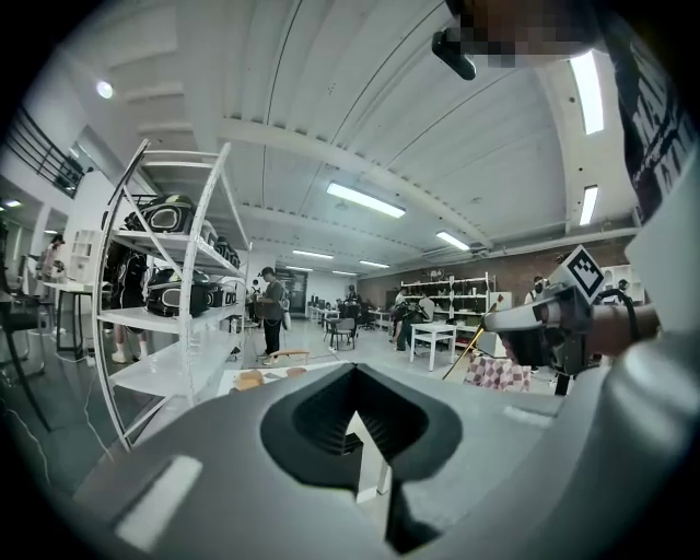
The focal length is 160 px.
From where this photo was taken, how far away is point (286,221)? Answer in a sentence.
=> Point (286,221) sits about 3.18 metres away.
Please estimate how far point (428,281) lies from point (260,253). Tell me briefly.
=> About 5.39 metres, straight-line.
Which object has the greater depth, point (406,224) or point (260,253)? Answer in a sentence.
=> I'd go with point (260,253).
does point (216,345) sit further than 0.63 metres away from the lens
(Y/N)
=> Y
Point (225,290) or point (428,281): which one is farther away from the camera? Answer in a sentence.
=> It's point (428,281).
